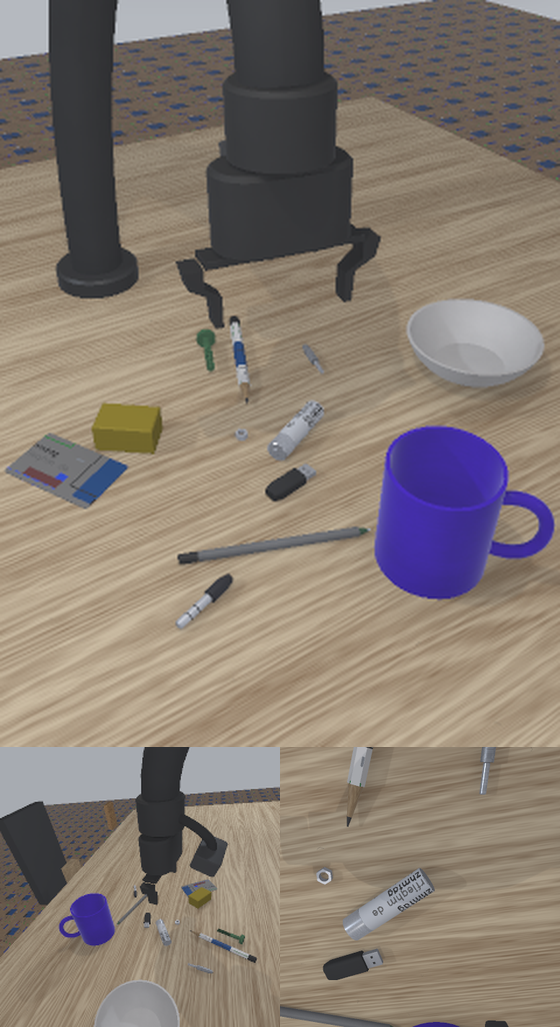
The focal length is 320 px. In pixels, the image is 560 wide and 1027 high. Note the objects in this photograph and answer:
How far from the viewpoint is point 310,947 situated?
0.233m

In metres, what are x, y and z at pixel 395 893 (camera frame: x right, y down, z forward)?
(-0.016, 0.005, 0.203)

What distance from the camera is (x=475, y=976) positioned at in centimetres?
24.9

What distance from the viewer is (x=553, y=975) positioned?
0.824 ft

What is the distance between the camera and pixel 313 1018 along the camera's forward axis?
24.9 cm

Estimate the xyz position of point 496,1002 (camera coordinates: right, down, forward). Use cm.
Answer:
(6.2, 9.4, 25.9)

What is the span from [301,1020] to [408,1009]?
91mm

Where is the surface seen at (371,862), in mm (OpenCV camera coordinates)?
(-33, -17, 212)

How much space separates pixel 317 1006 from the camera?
25.4 centimetres

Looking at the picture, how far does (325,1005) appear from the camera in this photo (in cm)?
25.3

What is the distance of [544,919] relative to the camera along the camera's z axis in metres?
0.233

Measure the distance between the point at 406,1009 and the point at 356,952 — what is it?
2.70 inches

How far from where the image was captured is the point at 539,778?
19.8 cm

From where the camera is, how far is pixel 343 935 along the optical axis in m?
0.231
